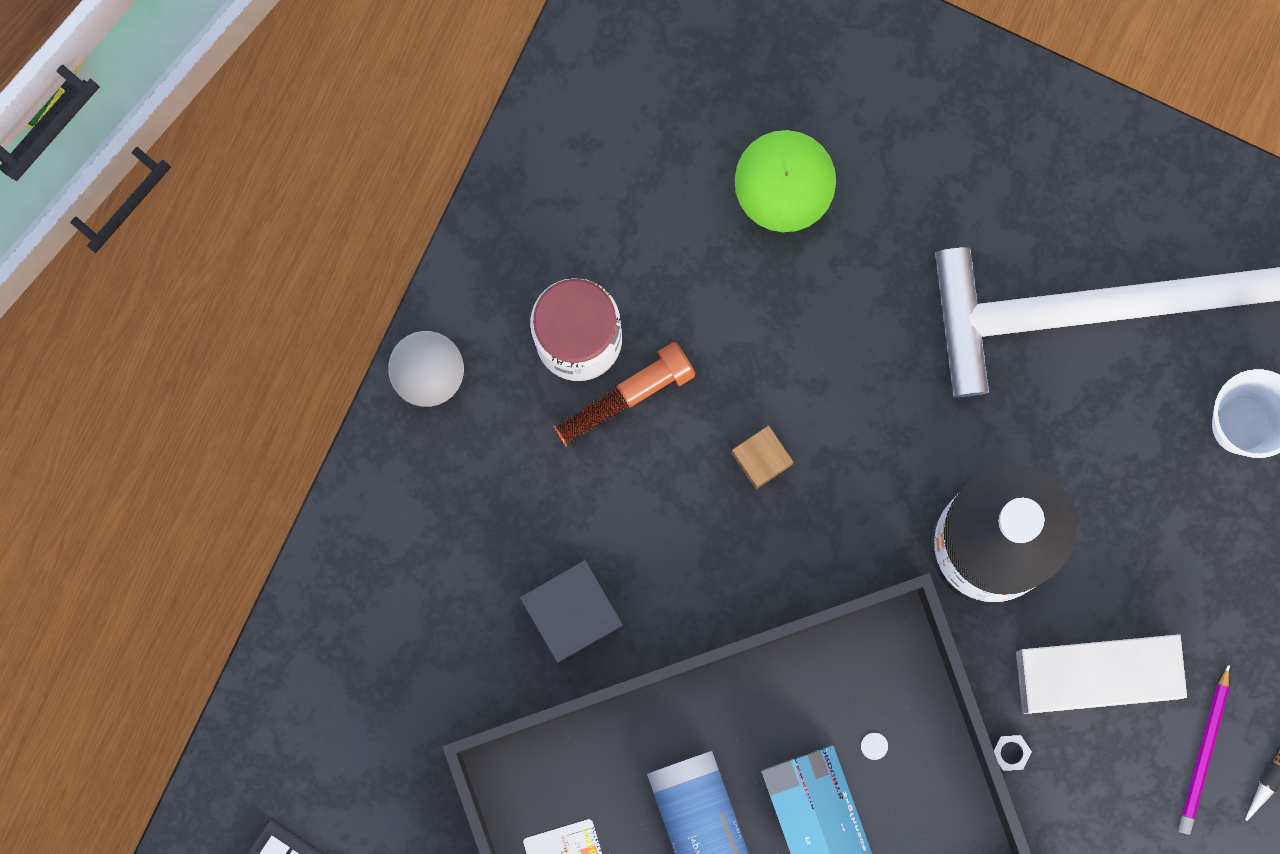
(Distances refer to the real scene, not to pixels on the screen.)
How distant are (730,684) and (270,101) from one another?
3.435 ft

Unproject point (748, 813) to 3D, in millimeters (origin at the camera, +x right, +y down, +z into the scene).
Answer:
(81, 289, 3210)

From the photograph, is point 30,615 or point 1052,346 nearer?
point 1052,346

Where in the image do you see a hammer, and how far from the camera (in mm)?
(1071, 309), 3217 mm

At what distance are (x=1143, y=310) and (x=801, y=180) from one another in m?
0.278

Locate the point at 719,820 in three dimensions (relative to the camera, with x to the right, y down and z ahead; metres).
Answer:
(0.059, 0.290, 3.162)

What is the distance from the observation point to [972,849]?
3206 mm

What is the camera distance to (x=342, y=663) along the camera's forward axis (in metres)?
3.225

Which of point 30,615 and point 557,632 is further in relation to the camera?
point 30,615

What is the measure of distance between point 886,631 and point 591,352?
0.321 metres

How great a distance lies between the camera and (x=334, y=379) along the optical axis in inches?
158.08

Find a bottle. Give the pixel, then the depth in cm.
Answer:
(1003, 534), 293.2 cm

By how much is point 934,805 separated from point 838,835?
3.72 inches

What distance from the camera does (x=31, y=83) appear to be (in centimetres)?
345.9

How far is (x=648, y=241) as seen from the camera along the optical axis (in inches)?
127.96

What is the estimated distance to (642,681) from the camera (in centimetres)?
314.7

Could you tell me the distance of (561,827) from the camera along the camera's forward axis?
3.209 m

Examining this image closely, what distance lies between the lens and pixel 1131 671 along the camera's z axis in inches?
124.34
